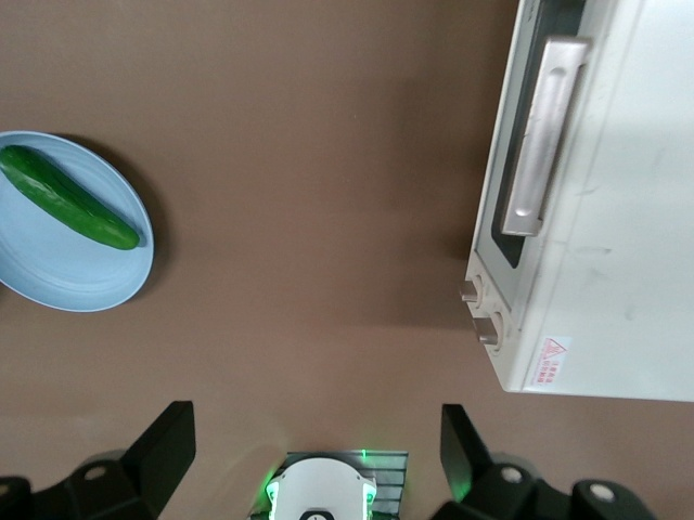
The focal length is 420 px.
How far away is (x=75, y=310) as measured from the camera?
53.2 centimetres

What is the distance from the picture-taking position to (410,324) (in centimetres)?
57.6

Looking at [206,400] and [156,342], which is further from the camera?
[206,400]

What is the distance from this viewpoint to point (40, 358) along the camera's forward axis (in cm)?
59.9

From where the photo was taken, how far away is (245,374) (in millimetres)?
614

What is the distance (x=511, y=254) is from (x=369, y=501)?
0.528m

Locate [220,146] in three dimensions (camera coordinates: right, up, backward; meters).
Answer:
(-0.147, 0.128, -0.468)

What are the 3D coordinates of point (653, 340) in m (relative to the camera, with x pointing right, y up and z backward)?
(0.243, -0.065, -0.333)

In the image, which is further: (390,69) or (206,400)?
(206,400)

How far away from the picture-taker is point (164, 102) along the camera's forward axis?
447 millimetres

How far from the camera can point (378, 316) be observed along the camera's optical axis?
1.870ft

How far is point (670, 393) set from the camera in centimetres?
36.0

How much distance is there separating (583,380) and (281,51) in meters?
0.423

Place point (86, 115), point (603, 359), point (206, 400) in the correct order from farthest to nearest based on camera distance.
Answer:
point (206, 400)
point (86, 115)
point (603, 359)

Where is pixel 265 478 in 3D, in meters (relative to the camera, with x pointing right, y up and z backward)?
(-0.149, -0.375, -0.713)

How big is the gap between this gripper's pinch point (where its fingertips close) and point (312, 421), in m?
0.542

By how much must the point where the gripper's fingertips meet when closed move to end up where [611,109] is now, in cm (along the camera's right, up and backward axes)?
(17.0, 14.7, -10.2)

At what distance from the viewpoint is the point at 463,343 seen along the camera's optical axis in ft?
1.935

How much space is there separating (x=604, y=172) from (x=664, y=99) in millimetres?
52

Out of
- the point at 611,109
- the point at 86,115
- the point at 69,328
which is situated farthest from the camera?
the point at 69,328

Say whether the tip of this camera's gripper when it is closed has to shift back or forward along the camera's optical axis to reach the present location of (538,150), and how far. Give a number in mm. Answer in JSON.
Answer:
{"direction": "forward", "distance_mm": 130}

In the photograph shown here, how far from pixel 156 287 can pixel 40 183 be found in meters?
0.175

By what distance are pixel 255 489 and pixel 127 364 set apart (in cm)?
31.9

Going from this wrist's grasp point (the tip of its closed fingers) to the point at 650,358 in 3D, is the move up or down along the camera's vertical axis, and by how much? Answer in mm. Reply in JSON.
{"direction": "down", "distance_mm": 27}

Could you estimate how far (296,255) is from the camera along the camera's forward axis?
0.528 m

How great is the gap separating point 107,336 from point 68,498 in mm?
575
